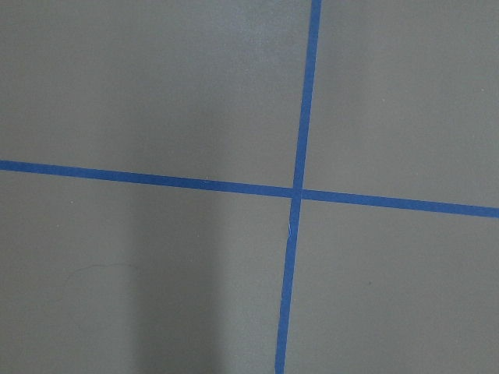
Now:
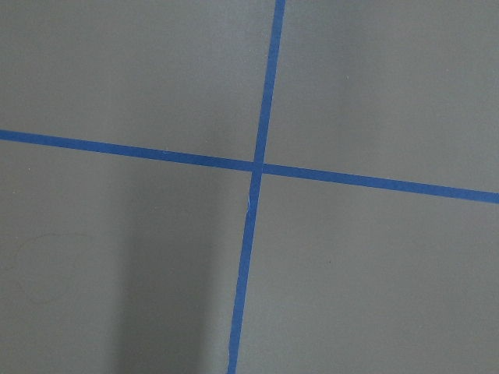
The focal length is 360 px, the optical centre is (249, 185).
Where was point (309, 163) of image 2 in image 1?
[347, 187]
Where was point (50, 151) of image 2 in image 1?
[92, 184]
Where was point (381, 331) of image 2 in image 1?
[419, 346]
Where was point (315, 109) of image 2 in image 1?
[351, 134]
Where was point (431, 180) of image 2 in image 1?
[465, 200]
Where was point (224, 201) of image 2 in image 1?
[265, 227]
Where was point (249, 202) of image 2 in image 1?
[290, 228]
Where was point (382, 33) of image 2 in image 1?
[416, 56]
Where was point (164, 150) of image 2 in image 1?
[205, 180]
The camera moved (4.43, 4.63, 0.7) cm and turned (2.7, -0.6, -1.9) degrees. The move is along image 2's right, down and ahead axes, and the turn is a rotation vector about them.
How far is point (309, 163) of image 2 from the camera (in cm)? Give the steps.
Same point in image 1: (347, 187)
Lens distortion: small
Corrected for the turn = (347, 187) rotated by (-2.7, 0.6, 1.9) degrees = (351, 207)
Disparity in y = 207 - 163 = 44 px
Pixels from centre = 207 - 185 = 22 px
Depth = (focal length * move down - pixels from centre * move ahead) / disparity = (360 * 4.63 - 22 * 0.7) / 44 = (1666.8 - 15.4) / 44 = 1651.4 / 44 = 37.5 cm
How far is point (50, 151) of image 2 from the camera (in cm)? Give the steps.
Same point in image 1: (92, 184)
Lens distortion: small
Corrected for the turn = (92, 184) rotated by (-2.7, 0.6, 1.9) degrees = (96, 196)
Disparity in x = 96 - 50 = 46 px
Pixels from centre = 96 - 249 = -153 px
Depth = (focal length * move right - pixels from centre * move ahead) / disparity = (360 * 4.43 - (-153) * 0.7) / 46 = (1594.8 - (-107.1)) / 46 = 1701.9 / 46 = 37.0 cm
